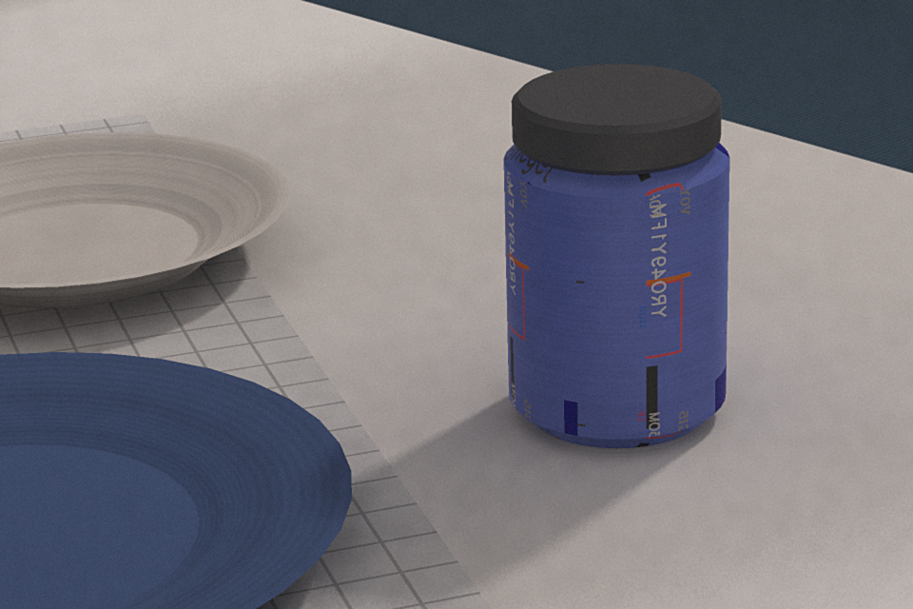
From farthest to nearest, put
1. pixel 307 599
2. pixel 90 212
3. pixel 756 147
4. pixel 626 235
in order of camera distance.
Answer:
pixel 756 147
pixel 90 212
pixel 626 235
pixel 307 599

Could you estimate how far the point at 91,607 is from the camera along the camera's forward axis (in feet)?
2.130

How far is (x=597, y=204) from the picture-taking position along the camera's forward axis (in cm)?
70.1

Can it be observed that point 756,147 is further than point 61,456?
Yes

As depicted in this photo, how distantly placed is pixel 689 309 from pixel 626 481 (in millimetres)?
54

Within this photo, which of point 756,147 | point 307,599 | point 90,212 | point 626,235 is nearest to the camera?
point 307,599

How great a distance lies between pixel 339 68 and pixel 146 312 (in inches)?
10.92

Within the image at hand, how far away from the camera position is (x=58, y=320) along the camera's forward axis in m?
0.838

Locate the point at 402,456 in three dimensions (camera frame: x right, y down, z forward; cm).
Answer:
(-1.6, 4.5, 73.7)

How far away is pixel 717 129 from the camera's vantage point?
71.6 centimetres

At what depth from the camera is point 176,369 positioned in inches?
30.00

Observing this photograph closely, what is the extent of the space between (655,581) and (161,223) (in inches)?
12.34

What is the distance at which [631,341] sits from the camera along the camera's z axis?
71.7 cm

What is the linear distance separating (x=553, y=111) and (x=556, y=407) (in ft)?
0.293

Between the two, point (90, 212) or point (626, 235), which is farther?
point (90, 212)

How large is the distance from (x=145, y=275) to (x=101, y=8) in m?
0.403

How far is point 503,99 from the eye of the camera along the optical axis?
1.046m

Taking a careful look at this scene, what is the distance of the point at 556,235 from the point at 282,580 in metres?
0.138

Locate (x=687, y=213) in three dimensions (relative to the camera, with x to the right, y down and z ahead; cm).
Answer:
(6.6, -2.6, 70.8)

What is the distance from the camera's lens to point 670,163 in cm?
70.2

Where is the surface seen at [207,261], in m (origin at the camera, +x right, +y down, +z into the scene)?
(-0.089, -0.016, 0.884)

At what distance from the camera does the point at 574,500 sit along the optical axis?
707 mm
